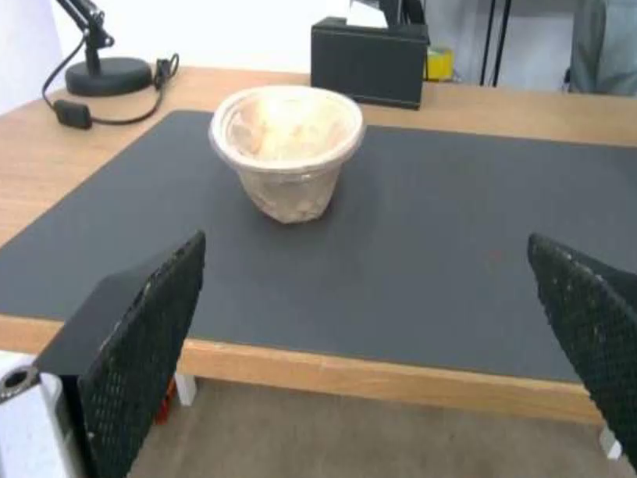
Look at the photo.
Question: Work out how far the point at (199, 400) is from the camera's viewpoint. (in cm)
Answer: It's roughly 120.2 cm from the lens.

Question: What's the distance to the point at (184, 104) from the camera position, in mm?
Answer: 646 mm.

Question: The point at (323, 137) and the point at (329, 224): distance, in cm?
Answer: Best guess: 9.4 cm.

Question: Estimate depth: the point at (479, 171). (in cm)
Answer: Around 46.6 cm.

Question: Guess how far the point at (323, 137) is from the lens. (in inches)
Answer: 16.8 in, roughly.

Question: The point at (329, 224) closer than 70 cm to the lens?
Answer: yes

